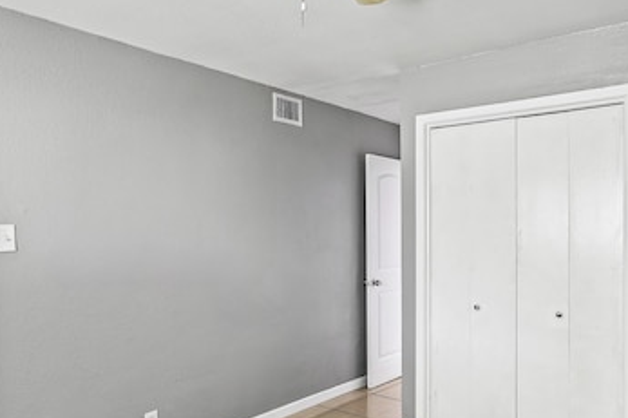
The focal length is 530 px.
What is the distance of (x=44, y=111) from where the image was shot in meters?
2.60

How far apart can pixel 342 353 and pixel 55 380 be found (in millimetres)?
2274

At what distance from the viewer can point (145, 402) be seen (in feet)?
9.56

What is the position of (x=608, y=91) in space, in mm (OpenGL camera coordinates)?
(1463, 574, -2594)

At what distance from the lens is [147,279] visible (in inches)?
117

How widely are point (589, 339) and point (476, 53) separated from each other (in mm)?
1692

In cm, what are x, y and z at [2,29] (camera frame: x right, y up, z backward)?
(-139, 79, -249)

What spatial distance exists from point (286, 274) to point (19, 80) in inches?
79.2

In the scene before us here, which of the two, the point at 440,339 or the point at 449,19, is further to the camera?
the point at 440,339

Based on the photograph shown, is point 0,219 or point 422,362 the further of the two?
point 422,362

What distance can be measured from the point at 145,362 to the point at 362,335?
2.05 m

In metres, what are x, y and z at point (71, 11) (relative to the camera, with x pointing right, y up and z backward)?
(-1.11, 0.89, -2.54)

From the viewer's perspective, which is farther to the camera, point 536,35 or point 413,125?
point 413,125

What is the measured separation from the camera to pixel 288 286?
3.80 m

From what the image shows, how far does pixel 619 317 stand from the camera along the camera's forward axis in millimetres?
2544

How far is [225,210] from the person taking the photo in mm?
3410

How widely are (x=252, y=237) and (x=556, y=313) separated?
1938 millimetres

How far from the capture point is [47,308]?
2.56m

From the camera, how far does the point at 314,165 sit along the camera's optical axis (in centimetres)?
405

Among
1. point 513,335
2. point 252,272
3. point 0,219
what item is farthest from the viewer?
point 252,272

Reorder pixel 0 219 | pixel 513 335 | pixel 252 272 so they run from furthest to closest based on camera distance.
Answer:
pixel 252 272, pixel 513 335, pixel 0 219

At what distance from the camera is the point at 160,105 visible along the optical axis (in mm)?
3095

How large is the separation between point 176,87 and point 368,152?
6.34 ft
